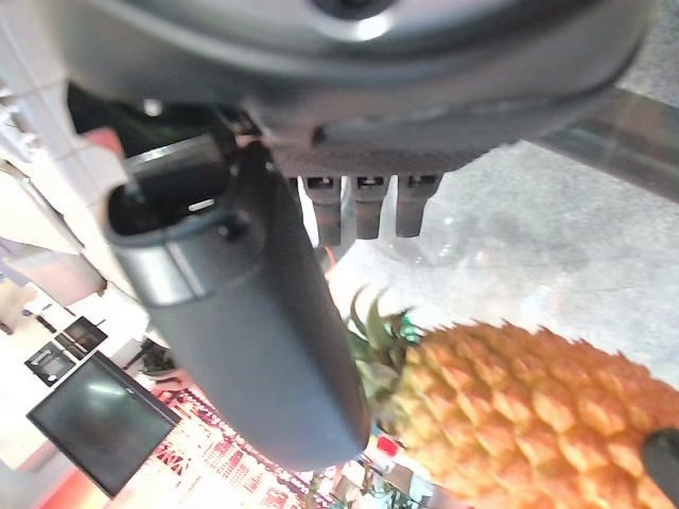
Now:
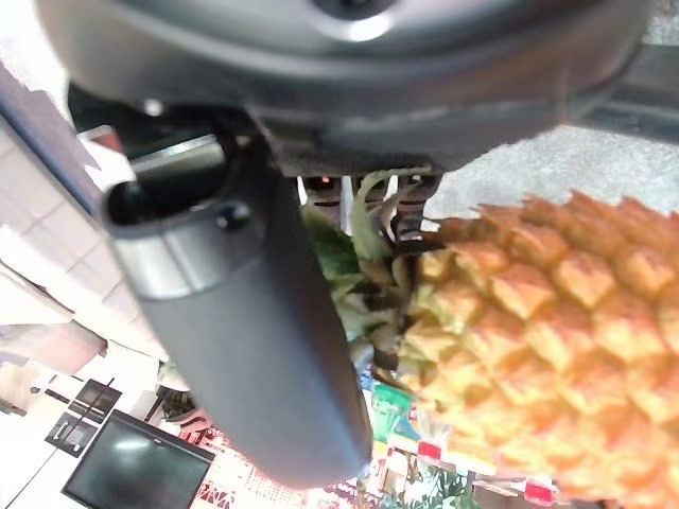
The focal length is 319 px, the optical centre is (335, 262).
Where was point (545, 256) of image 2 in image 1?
moved
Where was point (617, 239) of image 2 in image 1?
moved
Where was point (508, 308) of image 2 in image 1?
moved
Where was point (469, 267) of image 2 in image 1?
moved
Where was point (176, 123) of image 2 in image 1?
on the gripper
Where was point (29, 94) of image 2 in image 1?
hidden
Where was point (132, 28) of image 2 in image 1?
on the gripper
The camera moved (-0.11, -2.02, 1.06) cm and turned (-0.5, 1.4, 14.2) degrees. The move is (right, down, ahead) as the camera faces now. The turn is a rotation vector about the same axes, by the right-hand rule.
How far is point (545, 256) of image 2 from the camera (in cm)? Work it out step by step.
Same point in image 1: it moved, so can't triangulate
Depth ≈ 8.5 cm
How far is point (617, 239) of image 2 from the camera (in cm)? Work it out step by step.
Same point in image 1: it moved, so can't triangulate
Depth ≈ 8.6 cm
